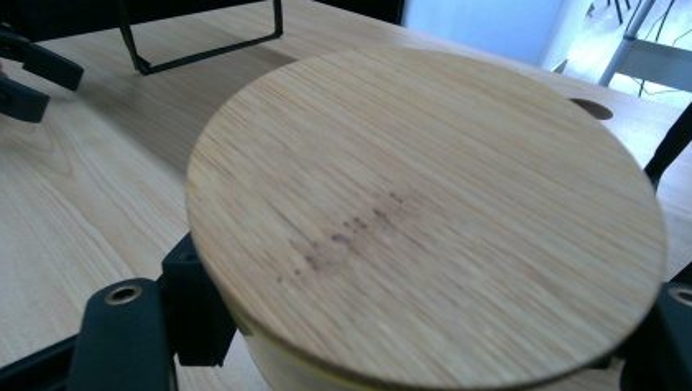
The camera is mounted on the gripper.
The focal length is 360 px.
Q1. Depth ordering question: the surface at (229, 17) in front of the surface at (411, 20) relative to the camera? Reply YES or NO.
A1. YES

Q2. Work out how far the surface at (382, 331) is from the surface at (229, 17). Measure in meters. Round it. Number only.
A2. 0.61

Q3. What's the camera-distance offset of the surface at (115, 143) beyond the surface at (382, 331)? Measure in meters. Round it. Number only.
A3. 0.23

Q4. From the camera's point of view, which is nearer: the surface at (179, 303) or the surface at (64, 324)?
A4. surface at (179, 303)

Q5. How far is the surface at (179, 303) away from the surface at (115, 143)? Measure in meters. Round it. Number only.
A5. 0.26

Q6. Can you estimate how far the surface at (64, 324) is from the surface at (572, 299)? Measure in meters. Round it. Number only.
A6. 0.21

Q7. please estimate depth for the surface at (572, 299)
Measure in meters. Round it. Number only.
A7. 0.05

